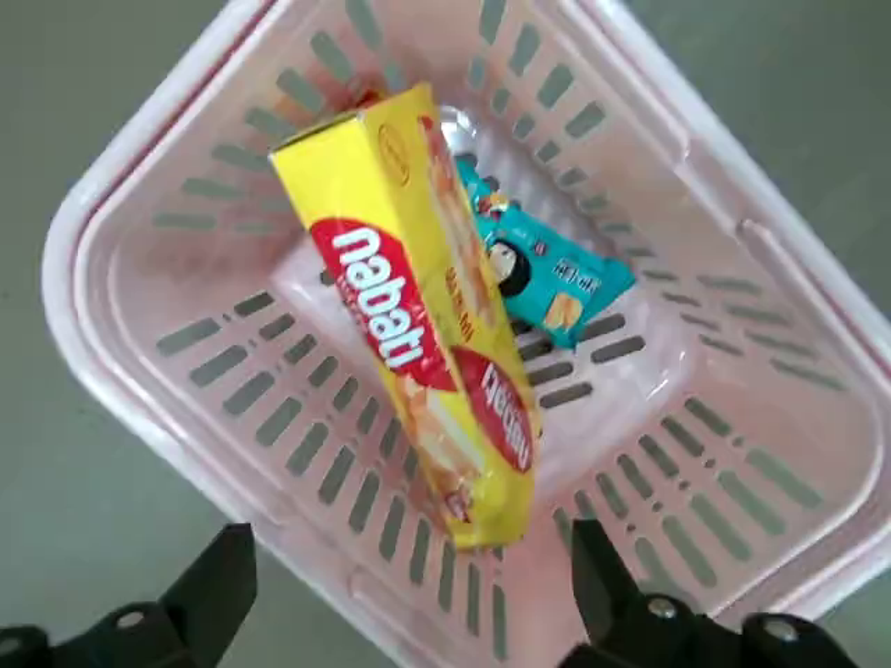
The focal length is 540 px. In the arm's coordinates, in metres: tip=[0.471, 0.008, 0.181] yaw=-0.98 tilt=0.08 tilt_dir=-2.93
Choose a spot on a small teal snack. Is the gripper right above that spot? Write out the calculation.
Small teal snack: at (554, 284)
Where the gripper would land: (431, 437)
Gap right in the picture ≈ 0.060 m
Gap up in the picture ≈ 0.056 m
Picture right, in the arm's axes = (cos(yaw), sin(yaw)) = (cos(-0.98), sin(-0.98)) = (0.557, -0.830)
Picture up, in the arm's axes = (-sin(yaw), cos(yaw)) = (0.830, 0.557)
Move = gap right × picture right + gap up × picture up = 0.060 × (0.557, -0.830) + 0.056 × (0.830, 0.557) = (0.080, -0.019) m
Target = tip + move = (0.471, 0.008) + (0.080, -0.019) = (0.551, -0.011) m
Distance to move = √(0.080² + (-0.019)²) = 0.082 m
Lined up (within 0.02 m)? 0.082 ≥ 0.02, so no
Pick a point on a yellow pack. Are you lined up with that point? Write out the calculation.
Yellow pack: at (369, 177)
Where the gripper would land: (431, 437)
Gap right in the picture ≈ -0.018 m
Gap up in the picture ≈ 0.101 m
Picture right, in the arm's axes = (cos(yaw), sin(yaw)) = (cos(-0.98), sin(-0.98)) = (0.557, -0.830)
Picture up, in the arm's axes = (-sin(yaw), cos(yaw)) = (0.830, 0.557)
Move = gap right × picture right + gap up × picture up = -0.018 × (0.557, -0.830) + 0.101 × (0.830, 0.557) = (0.074, 0.071) m
Target = tip + move = (0.471, 0.008) + (0.074, 0.071) = (0.545, 0.079) m
Distance to move = √(0.074² + 0.071²) = 0.103 m
Lined up (within 0.02 m)? 0.103 ≥ 0.02, so no
